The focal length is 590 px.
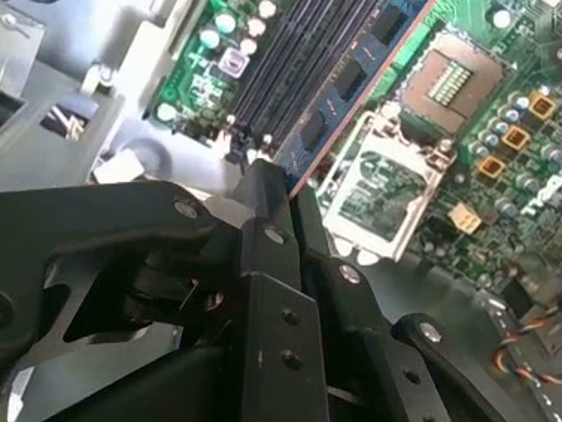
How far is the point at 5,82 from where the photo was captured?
23.0 cm

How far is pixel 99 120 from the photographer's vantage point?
0.258 m

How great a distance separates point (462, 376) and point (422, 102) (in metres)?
0.204

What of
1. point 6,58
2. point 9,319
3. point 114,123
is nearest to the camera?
point 9,319

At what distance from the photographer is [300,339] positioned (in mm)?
88

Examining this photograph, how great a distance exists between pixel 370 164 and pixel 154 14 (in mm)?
130

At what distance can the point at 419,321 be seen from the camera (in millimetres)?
116

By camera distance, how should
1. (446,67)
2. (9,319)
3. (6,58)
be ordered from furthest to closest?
(446,67)
(6,58)
(9,319)

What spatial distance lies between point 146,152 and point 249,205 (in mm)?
179

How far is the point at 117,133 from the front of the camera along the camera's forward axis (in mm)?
296

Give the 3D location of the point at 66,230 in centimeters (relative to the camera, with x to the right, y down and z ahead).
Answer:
(-3.2, 0.3, 8.5)

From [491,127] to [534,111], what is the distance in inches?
0.82

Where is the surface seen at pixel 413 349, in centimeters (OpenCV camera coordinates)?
(2.2, 2.3, 10.0)

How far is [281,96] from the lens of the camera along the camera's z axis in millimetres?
279

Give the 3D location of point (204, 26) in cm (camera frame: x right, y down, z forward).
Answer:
(-3.4, -8.3, 26.4)

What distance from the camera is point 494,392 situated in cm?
10.6

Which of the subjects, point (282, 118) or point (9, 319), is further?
point (282, 118)

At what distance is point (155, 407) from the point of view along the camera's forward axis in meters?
0.073

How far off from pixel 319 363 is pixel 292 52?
20.7 centimetres

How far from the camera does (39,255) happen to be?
0.079 m

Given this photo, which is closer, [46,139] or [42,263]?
[42,263]

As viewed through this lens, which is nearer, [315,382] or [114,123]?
[315,382]

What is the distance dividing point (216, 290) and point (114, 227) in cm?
2.6
